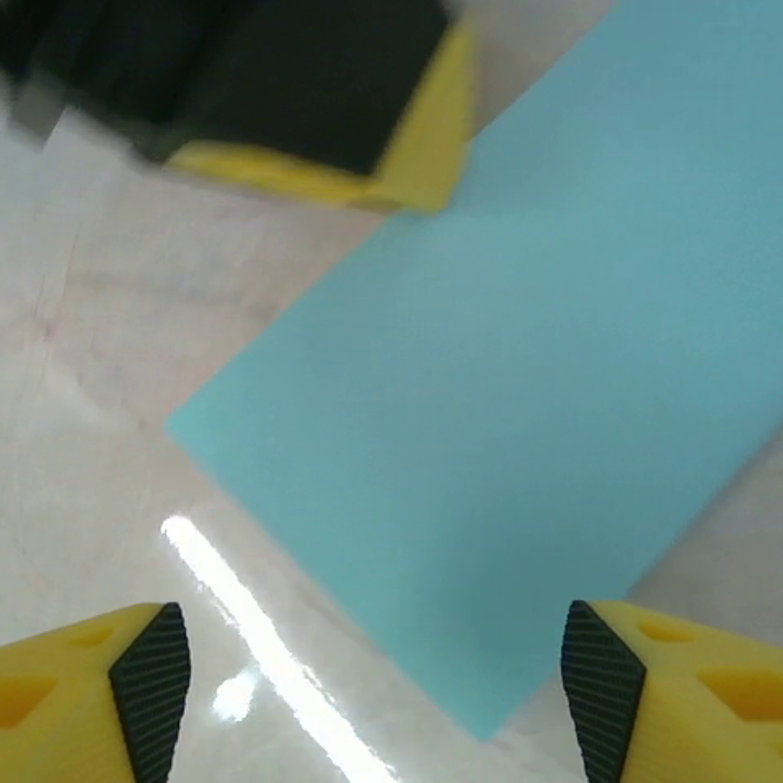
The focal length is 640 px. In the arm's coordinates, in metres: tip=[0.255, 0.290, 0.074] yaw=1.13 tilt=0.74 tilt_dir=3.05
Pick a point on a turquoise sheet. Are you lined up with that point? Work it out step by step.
Turquoise sheet: pixel (508, 400)
Where the gripper would land if lowered vertically: (453, 600)
Error right in the picture ~ 0.015 m
Error up in the picture ~ 0.047 m
Picture right, in the arm's axes = (cos(yaw), sin(yaw)) = (cos(1.13), sin(1.13)) = (0.427, 0.904)
Picture up, in the arm's axes = (-sin(yaw), cos(yaw)) = (-0.904, 0.427)
Move = error right * picture right + error up * picture up = 0.015 * (0.427, 0.904) + 0.047 * (-0.904, 0.427) = (-0.036, 0.034) m
Target = tip + move = (0.255, 0.290) + (-0.036, 0.034) = (0.219, 0.324) m
Distance to move = sqrt((-0.036)**2 + 0.034**2) = 0.050 m
Lined up (within 0.02 m)? 0.050 >= 0.02, so no
